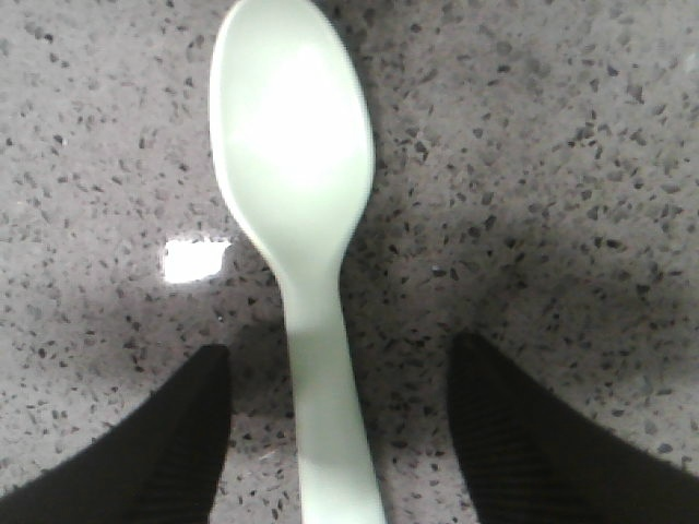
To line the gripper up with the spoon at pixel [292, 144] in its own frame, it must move 2 inches up.
